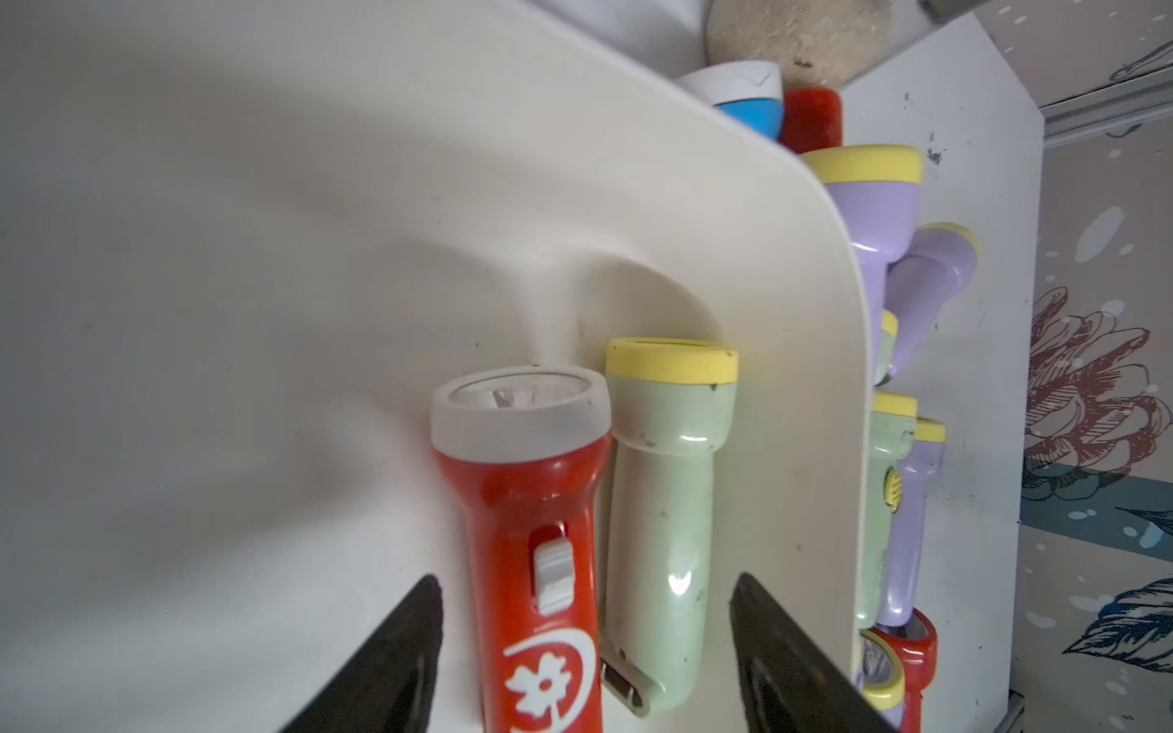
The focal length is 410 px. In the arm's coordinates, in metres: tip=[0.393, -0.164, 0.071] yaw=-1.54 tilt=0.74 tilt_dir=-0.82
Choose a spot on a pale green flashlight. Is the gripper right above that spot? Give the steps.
Pale green flashlight: pixel (667, 508)
Where the gripper would land: (559, 570)
Error right in the image ≈ 0.046 m
Error up in the image ≈ 0.003 m
Image right, in the arm's axes = (cos(yaw), sin(yaw)) = (cos(-1.54), sin(-1.54)) = (0.031, -1.000)
Image up, in the arm's axes = (-sin(yaw), cos(yaw)) = (1.000, 0.031)
Move = error right * image right + error up * image up = 0.046 * (0.031, -1.000) + 0.003 * (1.000, 0.031) = (0.004, -0.046) m
New position = tip + move = (0.393, -0.164) + (0.004, -0.046) = (0.397, -0.210) m
Distance to move = sqrt(0.004^2 + (-0.046)^2) = 0.046 m
Lined up (within 0.02 m)? 0.046 >= 0.02, so no
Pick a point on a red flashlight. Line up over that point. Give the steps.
Red flashlight: pixel (526, 508)
Where the gripper would land: (559, 570)
Error right in the image ≈ -0.010 m
Error up in the image ≈ 0.016 m
Image right, in the arm's axes = (cos(yaw), sin(yaw)) = (cos(-1.54), sin(-1.54)) = (0.031, -1.000)
Image up, in the arm's axes = (-sin(yaw), cos(yaw)) = (1.000, 0.031)
Move = error right * image right + error up * image up = -0.010 * (0.031, -1.000) + 0.016 * (1.000, 0.031) = (0.016, 0.010) m
New position = tip + move = (0.393, -0.164) + (0.016, 0.010) = (0.409, -0.154) m
Distance to move = sqrt(0.016^2 + 0.010^2) = 0.019 m
Lined up to begin with (within 0.02 m)? 0.019 < 0.02, so yes
